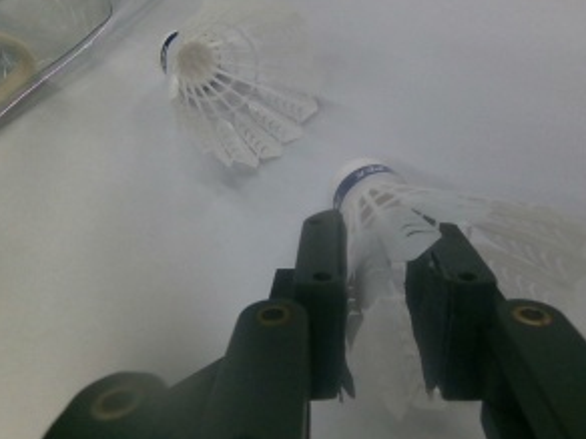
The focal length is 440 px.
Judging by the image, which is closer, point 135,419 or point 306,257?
point 135,419

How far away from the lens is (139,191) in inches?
7.90

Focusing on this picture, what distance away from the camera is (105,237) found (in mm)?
194

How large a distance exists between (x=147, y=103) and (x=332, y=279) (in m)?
0.18

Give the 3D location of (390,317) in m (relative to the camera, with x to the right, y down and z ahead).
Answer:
(0.024, 0.024, 0.105)

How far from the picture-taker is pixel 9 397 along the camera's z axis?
0.17 metres

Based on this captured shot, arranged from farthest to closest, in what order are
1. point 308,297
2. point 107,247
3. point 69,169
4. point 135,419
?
1. point 69,169
2. point 107,247
3. point 308,297
4. point 135,419

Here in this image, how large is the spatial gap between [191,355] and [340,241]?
3.57 inches

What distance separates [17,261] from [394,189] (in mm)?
168

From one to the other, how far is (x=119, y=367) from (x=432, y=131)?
14.8cm

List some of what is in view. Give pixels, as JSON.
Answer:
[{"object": "shuttlecock", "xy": [414, 223]}]

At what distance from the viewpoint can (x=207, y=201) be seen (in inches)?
7.34

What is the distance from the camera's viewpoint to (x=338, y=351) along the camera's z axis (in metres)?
0.08

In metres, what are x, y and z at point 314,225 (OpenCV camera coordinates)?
(0.005, 0.001, 0.105)

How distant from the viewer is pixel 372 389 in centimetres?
12.2

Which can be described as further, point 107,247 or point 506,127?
point 107,247

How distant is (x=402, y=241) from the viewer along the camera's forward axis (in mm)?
97

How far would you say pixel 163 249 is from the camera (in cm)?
18.2
